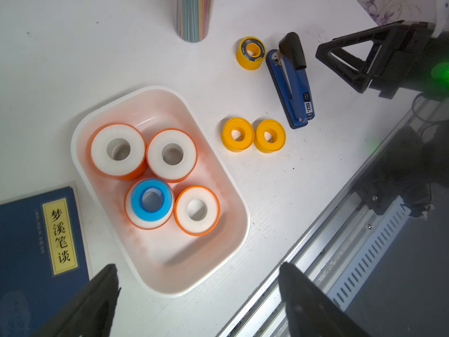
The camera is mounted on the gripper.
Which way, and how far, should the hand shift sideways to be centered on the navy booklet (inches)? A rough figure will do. left 9 inches
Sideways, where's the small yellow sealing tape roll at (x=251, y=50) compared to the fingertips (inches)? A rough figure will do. right 4 inches
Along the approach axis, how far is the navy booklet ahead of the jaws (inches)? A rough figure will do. 4 inches
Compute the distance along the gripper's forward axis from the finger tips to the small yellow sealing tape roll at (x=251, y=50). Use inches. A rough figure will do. 15 inches
